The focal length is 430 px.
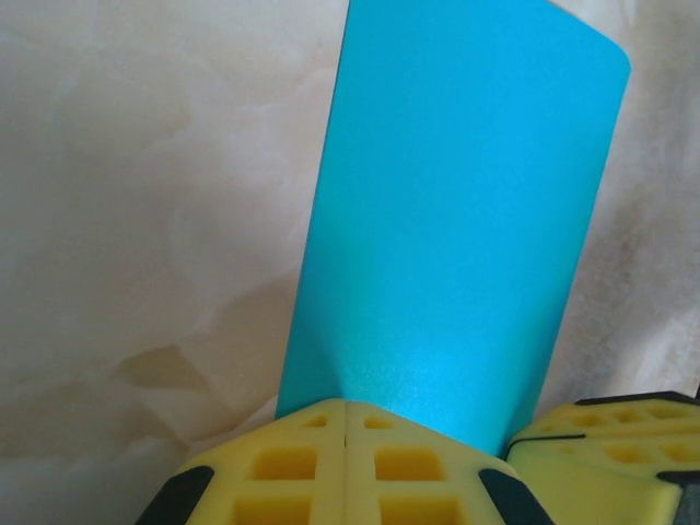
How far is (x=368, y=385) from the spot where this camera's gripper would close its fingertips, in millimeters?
9

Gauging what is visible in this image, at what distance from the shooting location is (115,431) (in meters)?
0.067

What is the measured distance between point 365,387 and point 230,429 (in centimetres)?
3.2

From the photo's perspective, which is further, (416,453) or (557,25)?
(557,25)

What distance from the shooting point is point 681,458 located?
0.110 m

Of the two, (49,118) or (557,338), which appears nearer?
(49,118)

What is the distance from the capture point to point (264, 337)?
7.9cm

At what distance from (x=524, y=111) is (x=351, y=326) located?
70mm

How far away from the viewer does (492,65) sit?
97 millimetres

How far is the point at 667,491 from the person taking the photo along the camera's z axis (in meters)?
0.096

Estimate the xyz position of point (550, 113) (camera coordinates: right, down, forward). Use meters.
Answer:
(0.056, -0.041, 0.114)

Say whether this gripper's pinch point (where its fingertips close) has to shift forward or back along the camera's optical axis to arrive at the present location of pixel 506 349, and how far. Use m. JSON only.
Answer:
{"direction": "forward", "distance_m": 0.036}

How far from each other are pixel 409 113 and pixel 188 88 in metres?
0.044

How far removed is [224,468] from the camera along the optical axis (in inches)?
2.51

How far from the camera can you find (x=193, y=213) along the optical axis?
0.066 meters

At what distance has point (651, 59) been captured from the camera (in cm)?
14.1

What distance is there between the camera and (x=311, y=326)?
8.5 centimetres

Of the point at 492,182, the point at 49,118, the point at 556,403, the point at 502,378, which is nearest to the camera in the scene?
the point at 49,118

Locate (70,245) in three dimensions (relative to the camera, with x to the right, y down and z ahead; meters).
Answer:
(-0.037, -0.003, 0.058)

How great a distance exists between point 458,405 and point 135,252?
0.096 metres

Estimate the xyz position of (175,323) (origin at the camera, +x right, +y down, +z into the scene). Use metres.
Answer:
(-0.027, 0.009, 0.069)

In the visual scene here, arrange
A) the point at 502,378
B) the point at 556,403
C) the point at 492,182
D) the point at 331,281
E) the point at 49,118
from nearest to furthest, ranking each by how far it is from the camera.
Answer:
the point at 49,118 < the point at 331,281 < the point at 492,182 < the point at 502,378 < the point at 556,403

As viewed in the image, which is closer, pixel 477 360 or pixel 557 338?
pixel 477 360

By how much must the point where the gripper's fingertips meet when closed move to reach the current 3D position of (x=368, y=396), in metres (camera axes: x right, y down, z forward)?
(0.005, -0.005, 0.004)

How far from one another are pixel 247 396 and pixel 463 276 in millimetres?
60

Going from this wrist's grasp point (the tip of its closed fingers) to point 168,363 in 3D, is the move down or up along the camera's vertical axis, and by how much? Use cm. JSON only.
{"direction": "up", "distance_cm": 1.8}

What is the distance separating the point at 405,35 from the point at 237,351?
6.6 cm
